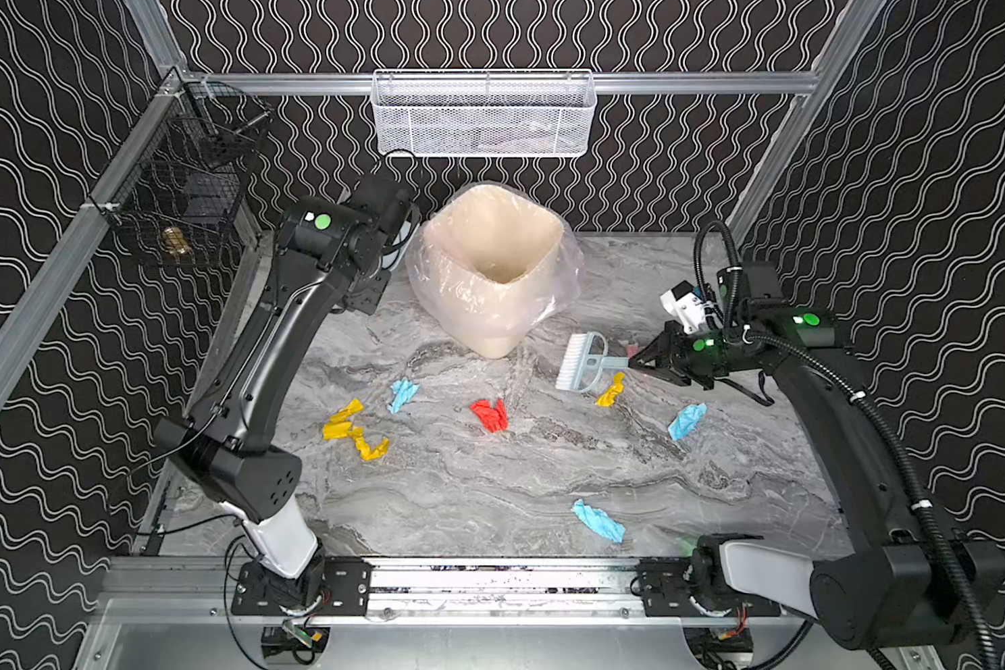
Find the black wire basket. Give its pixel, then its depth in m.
(178, 191), 0.945 m
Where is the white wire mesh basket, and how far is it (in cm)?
(510, 114), 104.1 cm
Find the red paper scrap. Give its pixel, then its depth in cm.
(494, 417), 91.3 cm
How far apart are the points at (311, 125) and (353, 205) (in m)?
0.588
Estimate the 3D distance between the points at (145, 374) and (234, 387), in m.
0.556
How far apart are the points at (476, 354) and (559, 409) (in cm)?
19.2
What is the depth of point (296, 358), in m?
0.473
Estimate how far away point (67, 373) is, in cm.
69.2
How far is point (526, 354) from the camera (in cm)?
102.2
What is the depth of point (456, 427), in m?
0.924
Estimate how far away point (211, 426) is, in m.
0.430
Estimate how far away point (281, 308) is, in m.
0.455
